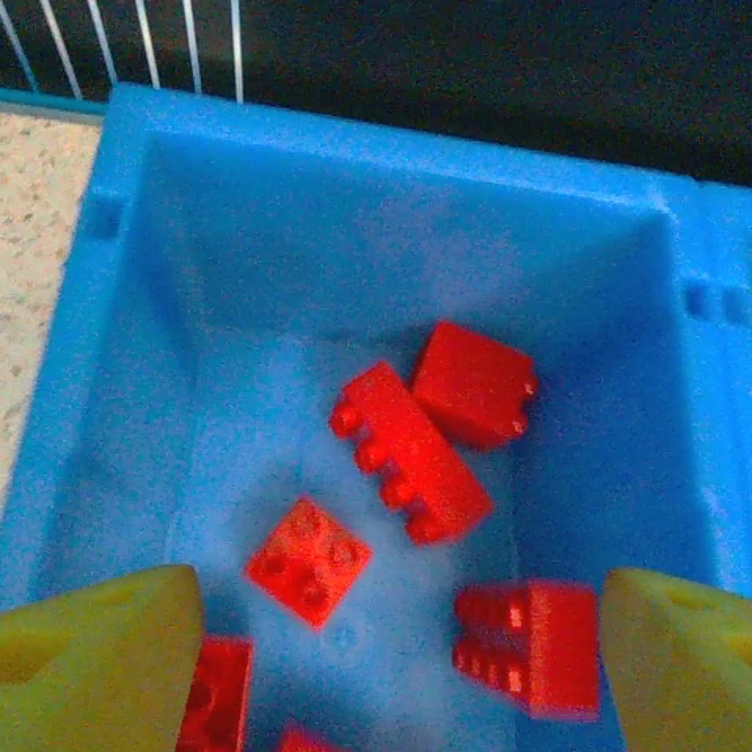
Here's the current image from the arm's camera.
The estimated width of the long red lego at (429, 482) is 2.7 cm.
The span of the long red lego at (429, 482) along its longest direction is 6.5 cm.
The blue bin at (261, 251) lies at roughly 19.2 cm from the camera.
